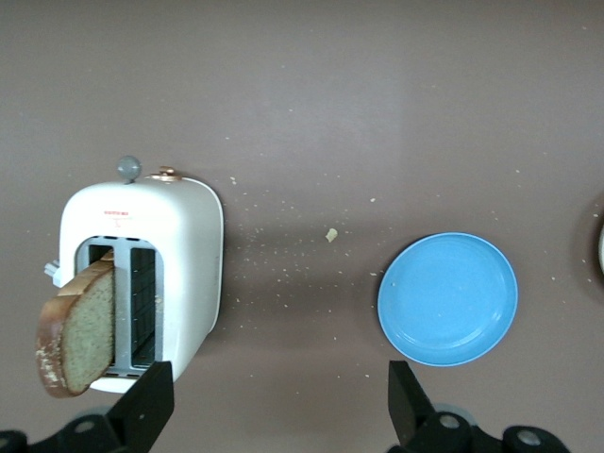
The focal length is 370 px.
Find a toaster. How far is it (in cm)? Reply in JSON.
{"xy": [160, 221], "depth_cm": 35.2}
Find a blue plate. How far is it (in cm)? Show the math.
Pixel: (447, 299)
Opposite edges: (378, 299), (516, 299)
Size in pixels = 516 − 378 = 138 px
True size ≈ 19.6 cm
Distance from the camera = focal length × true size ÷ size in pixels = 370 × 19.6 ÷ 138 = 52.6 cm
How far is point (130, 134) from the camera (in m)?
0.49
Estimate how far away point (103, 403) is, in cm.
56.1
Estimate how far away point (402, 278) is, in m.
0.53
